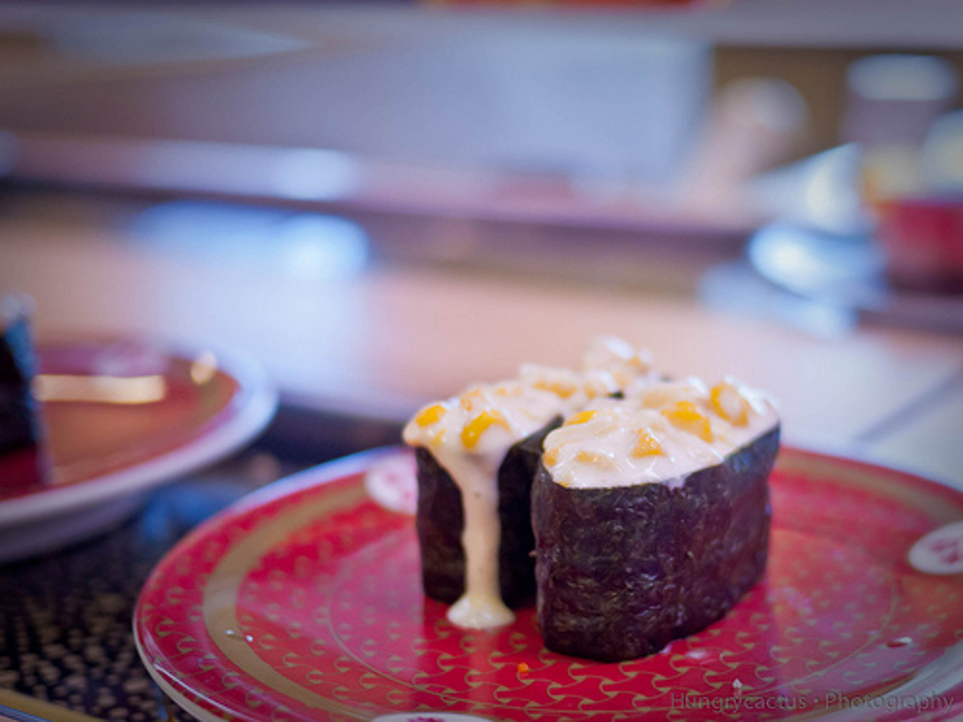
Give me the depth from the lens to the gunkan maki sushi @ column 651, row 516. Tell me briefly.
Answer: About 25.7 cm.
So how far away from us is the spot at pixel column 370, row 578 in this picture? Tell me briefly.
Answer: About 29.3 cm.
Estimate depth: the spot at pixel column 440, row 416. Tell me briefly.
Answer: I'd estimate 27.9 cm.
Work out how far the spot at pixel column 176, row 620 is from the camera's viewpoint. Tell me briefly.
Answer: Somewhere near 26.5 cm.
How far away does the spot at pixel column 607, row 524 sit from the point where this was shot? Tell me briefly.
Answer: About 25.6 cm from the camera.
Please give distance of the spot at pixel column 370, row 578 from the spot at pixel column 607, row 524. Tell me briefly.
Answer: That's roughly 5.6 cm.
